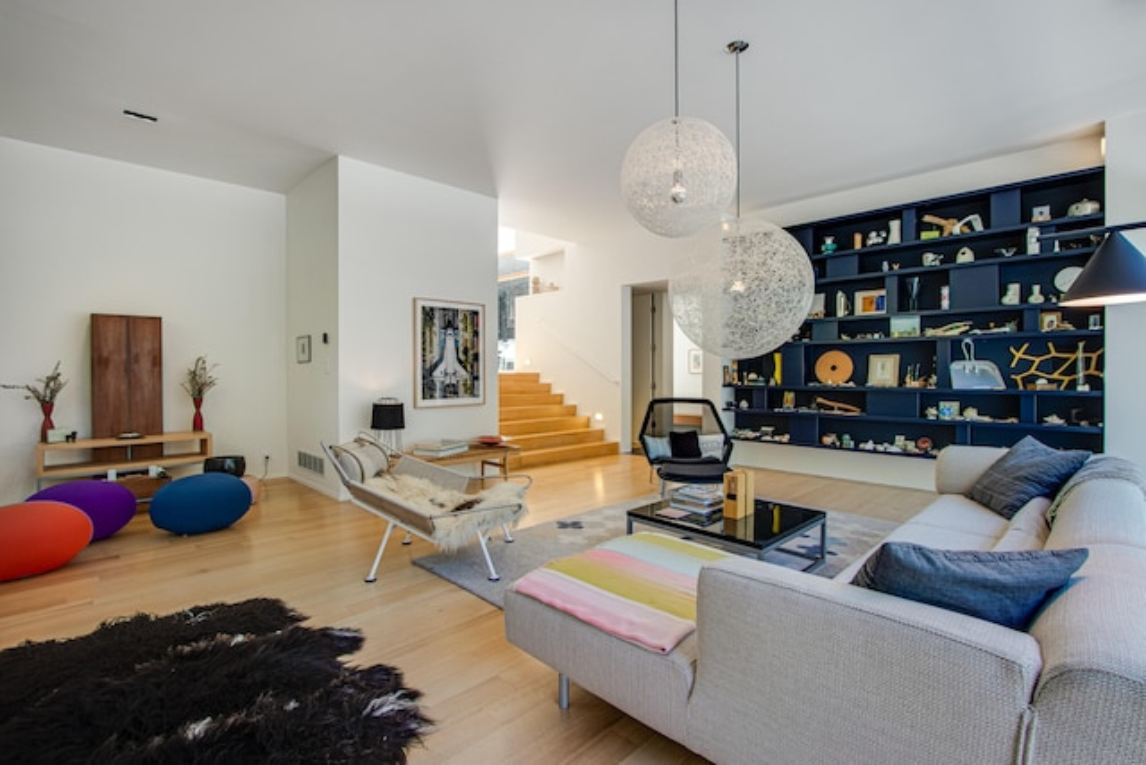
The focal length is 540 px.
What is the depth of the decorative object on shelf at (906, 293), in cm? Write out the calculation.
Edge pixels: (908, 276), (908, 312)
Real span ≈ 35.3 cm
Apparent span = 312 - 276 = 36 px
Depth = focal length · real span / apparent span = 540 · 35.3 / 36 = 529.5 cm
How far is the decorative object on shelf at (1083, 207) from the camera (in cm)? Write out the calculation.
Edge pixels: (1067, 210), (1100, 205)
Real span ≈ 27.0 cm
Apparent span = √((1100 - 1067)² + (210 - 205)²) = 33 px
Depth = focal length · real span / apparent span = 540 · 27.0 / 33 = 441.8 cm
